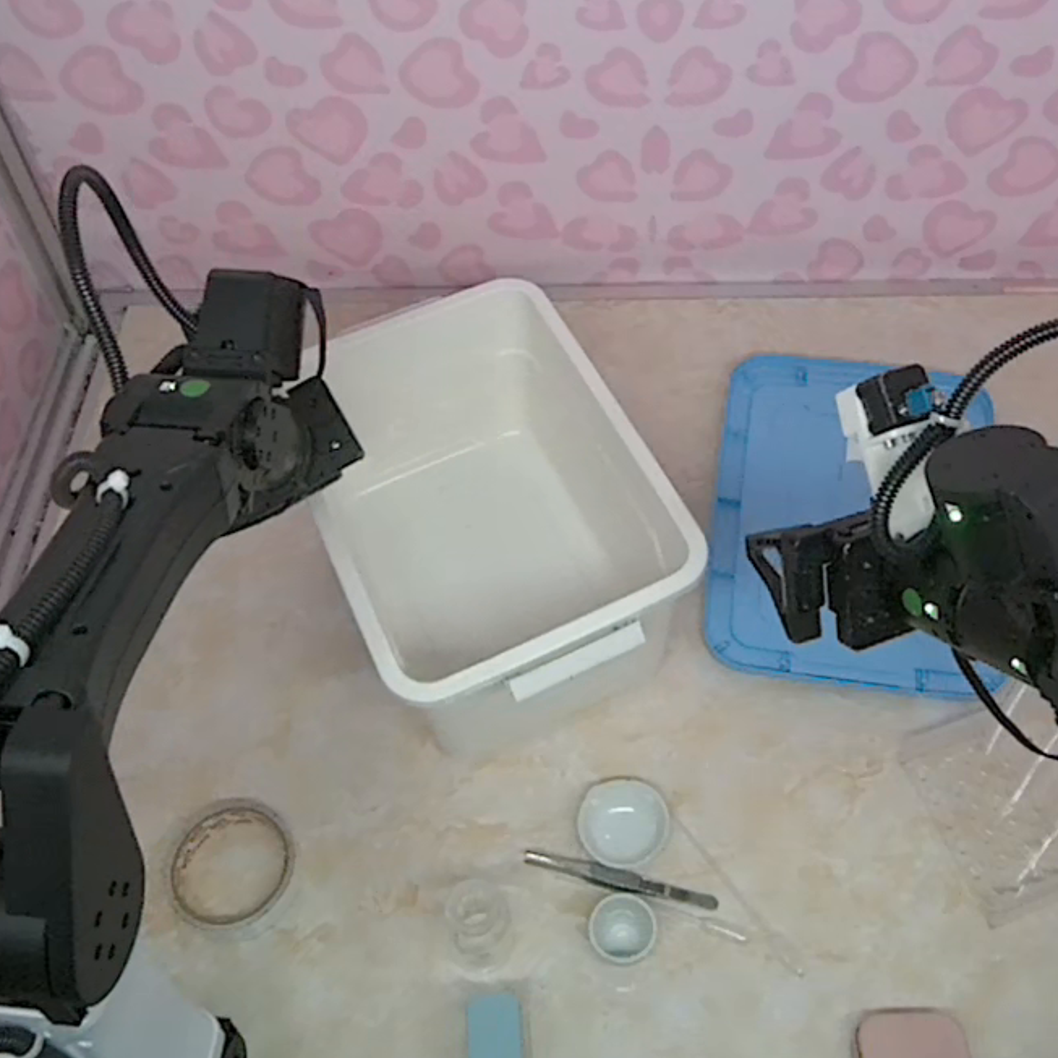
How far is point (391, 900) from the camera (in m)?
0.858
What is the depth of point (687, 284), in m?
1.267
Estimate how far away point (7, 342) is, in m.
1.151
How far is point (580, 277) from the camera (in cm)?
125.8
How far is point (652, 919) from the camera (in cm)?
81.3
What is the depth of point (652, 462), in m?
0.883
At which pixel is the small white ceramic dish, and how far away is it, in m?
(622, 927), 0.832 m
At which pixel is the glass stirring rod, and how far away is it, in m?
(700, 844), 0.880 m
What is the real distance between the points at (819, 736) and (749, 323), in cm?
43.9
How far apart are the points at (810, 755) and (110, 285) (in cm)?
84.5
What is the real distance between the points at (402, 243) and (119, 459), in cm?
65.8
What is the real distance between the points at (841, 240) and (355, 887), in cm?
75.4
